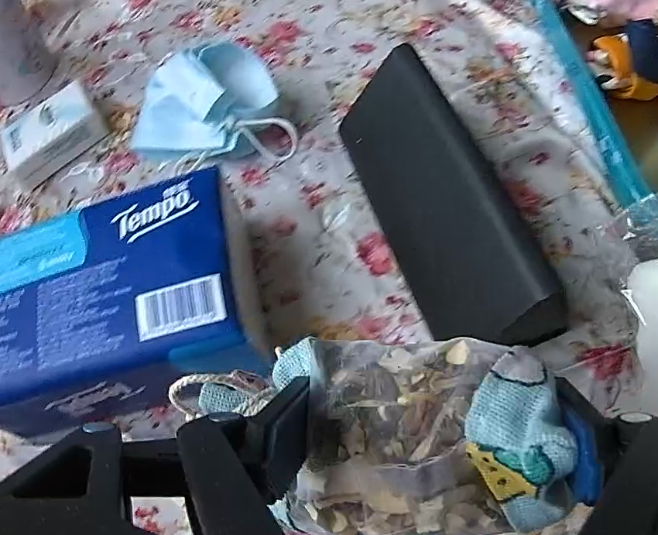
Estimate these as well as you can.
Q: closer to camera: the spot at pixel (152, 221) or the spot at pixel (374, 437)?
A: the spot at pixel (374, 437)
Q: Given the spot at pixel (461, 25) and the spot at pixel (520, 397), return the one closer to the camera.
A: the spot at pixel (520, 397)
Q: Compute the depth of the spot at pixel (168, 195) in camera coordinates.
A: about 0.259 meters
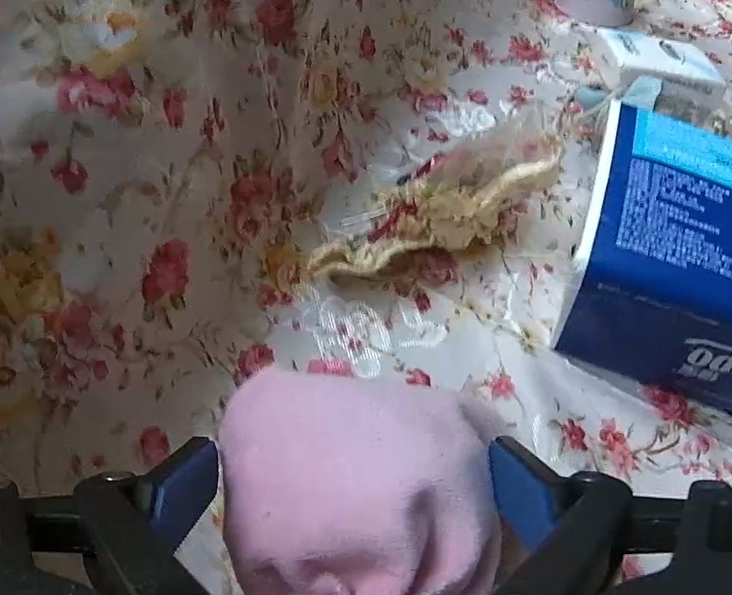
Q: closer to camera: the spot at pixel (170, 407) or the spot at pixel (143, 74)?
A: the spot at pixel (143, 74)
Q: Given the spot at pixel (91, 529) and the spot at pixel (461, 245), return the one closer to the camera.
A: the spot at pixel (91, 529)
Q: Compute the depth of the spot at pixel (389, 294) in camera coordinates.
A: about 0.214 meters
